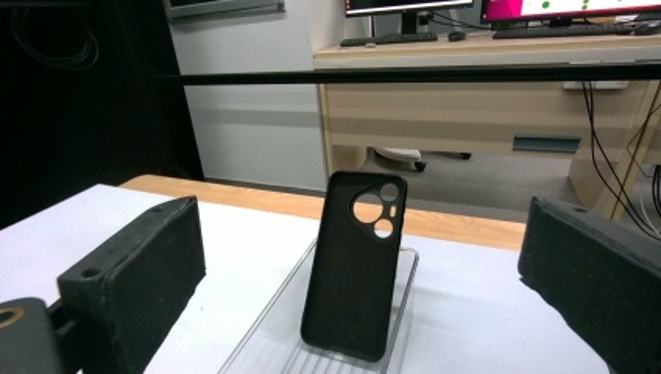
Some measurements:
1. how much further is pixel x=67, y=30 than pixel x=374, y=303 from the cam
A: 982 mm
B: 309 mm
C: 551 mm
A
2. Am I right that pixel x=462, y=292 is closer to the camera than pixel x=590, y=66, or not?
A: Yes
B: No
A
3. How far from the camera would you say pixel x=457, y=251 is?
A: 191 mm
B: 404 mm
B
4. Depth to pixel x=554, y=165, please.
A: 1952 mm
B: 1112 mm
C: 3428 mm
A
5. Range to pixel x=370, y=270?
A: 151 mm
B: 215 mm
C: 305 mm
C
